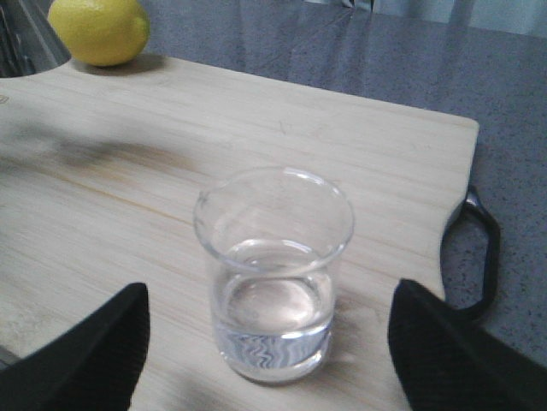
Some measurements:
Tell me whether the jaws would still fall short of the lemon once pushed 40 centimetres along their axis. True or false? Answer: false
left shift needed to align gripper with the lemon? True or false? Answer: true
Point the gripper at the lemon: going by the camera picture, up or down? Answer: up
